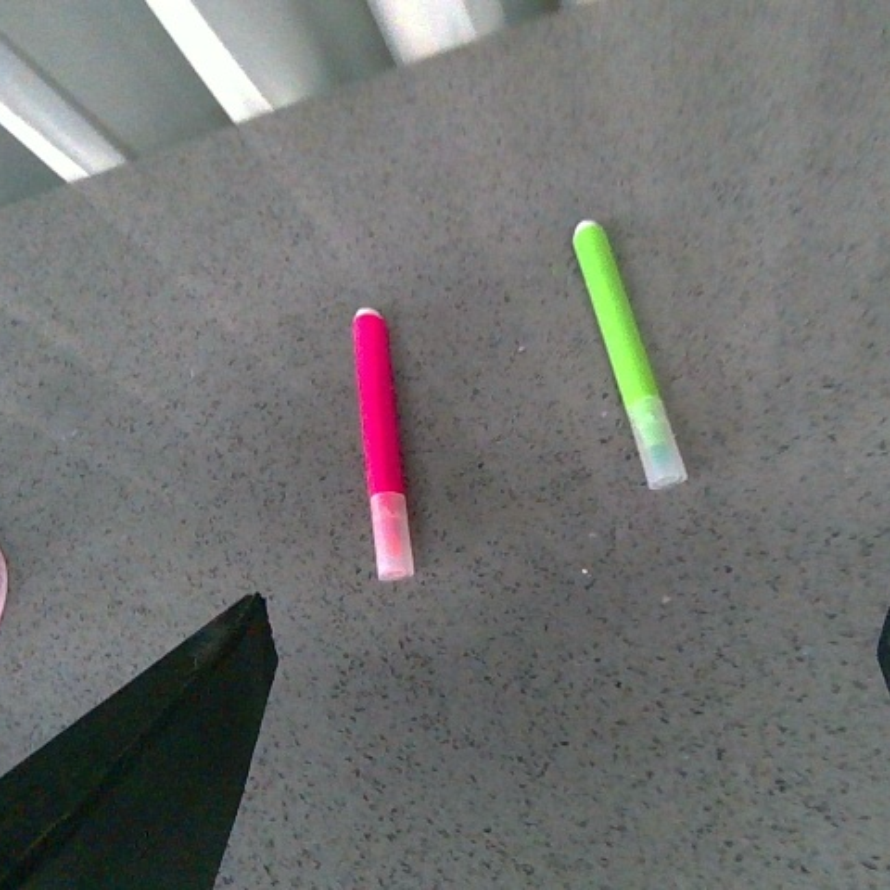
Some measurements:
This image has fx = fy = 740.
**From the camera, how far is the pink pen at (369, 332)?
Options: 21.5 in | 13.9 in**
13.9 in

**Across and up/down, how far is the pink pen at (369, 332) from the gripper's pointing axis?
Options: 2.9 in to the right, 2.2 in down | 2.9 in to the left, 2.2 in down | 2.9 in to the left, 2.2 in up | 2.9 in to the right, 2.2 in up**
2.9 in to the left, 2.2 in down

